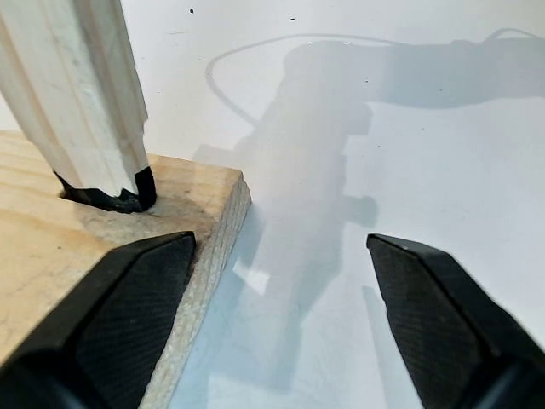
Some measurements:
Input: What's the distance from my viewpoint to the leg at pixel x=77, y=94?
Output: 70 millimetres
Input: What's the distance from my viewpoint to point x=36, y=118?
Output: 79 millimetres
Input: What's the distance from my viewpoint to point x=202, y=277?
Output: 101 millimetres
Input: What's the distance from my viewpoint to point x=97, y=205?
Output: 110 millimetres
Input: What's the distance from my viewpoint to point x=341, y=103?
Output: 187 millimetres
